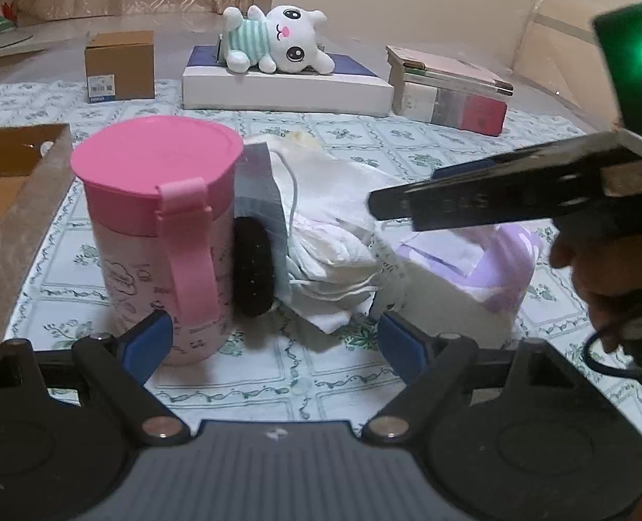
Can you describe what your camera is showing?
My gripper is in front of a table with a patterned cloth, which holds a pink lidded cup, crumpled white material, several boxes and a white plush toy, while a hand holds a black device on the right.
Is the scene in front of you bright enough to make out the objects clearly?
Yes, the lighting is a little soft, but the objects are clear to see.
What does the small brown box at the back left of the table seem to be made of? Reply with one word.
Cardboard
From where this photo was taken, how far away is the open brown cardboard tray at x=1, y=226?
20.3 cm
